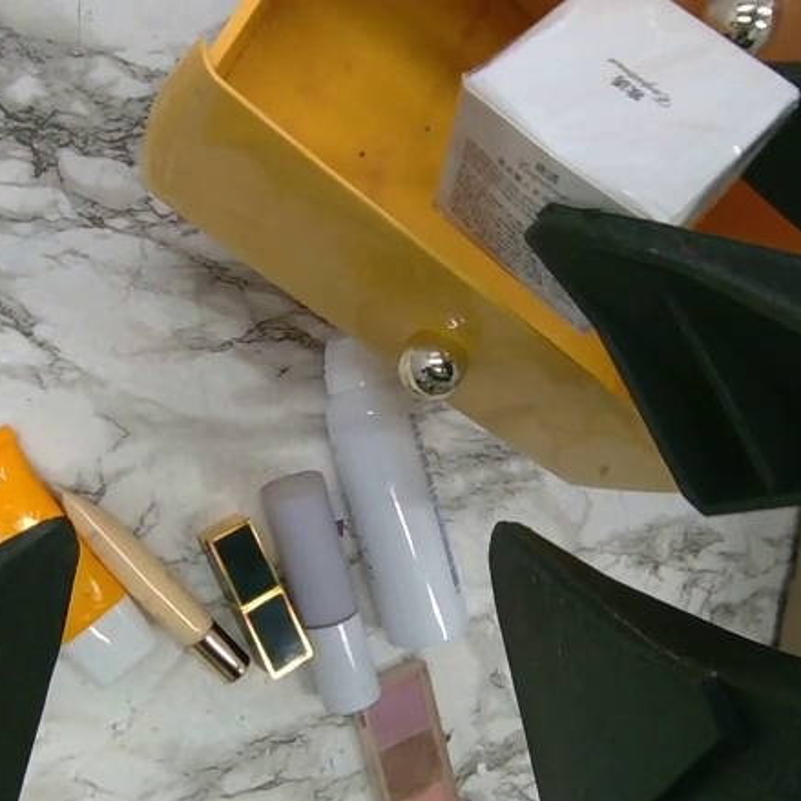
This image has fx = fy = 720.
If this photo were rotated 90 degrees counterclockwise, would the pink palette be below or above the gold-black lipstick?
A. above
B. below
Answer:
A
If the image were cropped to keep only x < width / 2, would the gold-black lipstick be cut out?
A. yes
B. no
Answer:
B
